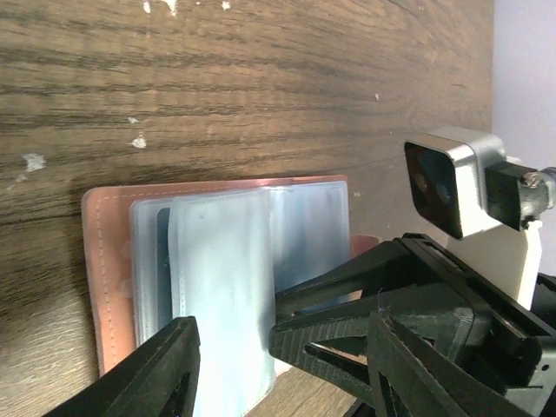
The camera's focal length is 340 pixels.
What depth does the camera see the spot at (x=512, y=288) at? The spot at (x=512, y=288) sits about 14.3 centimeters away.
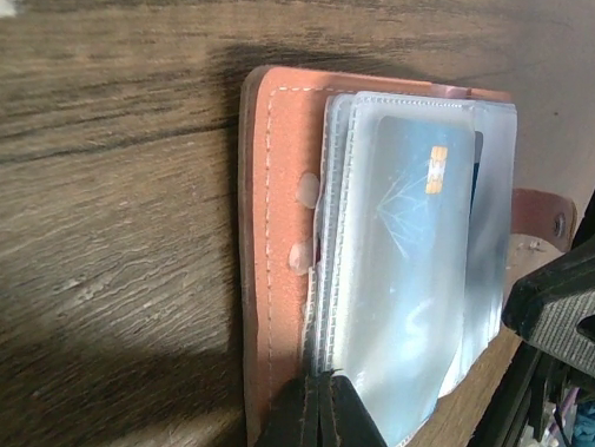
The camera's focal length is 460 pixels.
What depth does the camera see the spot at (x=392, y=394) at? The spot at (x=392, y=394) sits about 11.3 centimeters away.
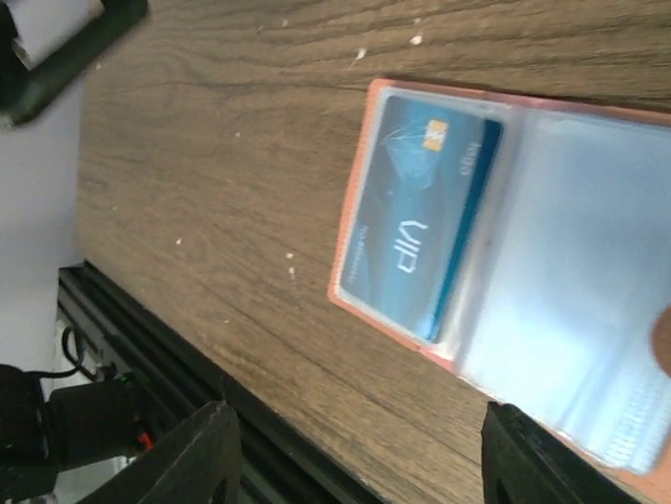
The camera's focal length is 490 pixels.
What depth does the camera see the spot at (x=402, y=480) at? The spot at (x=402, y=480) sits about 21.0 centimeters away.
